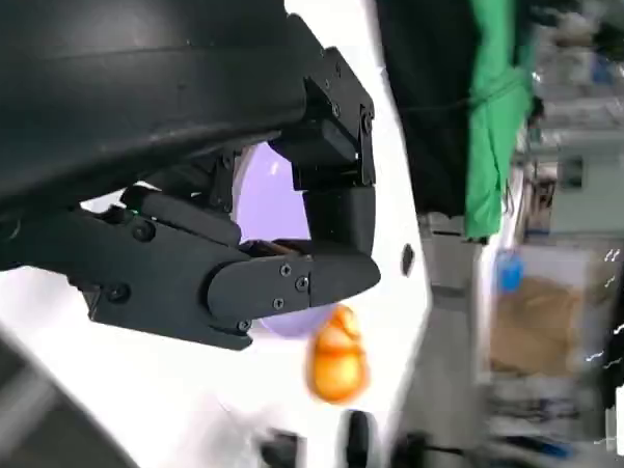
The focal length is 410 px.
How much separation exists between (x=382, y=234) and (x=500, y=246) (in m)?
0.805

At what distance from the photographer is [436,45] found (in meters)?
0.741

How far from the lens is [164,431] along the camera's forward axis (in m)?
0.272

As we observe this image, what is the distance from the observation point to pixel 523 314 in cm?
126.2

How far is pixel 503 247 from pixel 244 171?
116.9 centimetres

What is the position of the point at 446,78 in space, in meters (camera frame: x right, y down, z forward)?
(0.259, -0.301, 0.779)

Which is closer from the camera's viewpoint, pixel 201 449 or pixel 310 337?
pixel 201 449

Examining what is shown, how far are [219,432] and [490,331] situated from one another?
118.2 centimetres

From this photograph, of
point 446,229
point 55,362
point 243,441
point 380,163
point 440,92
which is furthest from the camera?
point 446,229

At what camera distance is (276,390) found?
38.5cm

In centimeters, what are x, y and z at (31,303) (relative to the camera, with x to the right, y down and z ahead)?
(-13.7, 3.4, 19.8)

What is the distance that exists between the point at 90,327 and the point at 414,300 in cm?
62.0

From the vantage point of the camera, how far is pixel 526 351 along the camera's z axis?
1235mm

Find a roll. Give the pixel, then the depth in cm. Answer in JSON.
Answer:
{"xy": [336, 359], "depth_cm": 43.0}

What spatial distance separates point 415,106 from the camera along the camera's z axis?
811 millimetres

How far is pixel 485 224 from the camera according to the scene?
3.044 ft

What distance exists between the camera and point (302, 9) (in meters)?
0.388

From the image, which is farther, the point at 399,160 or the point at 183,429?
the point at 399,160
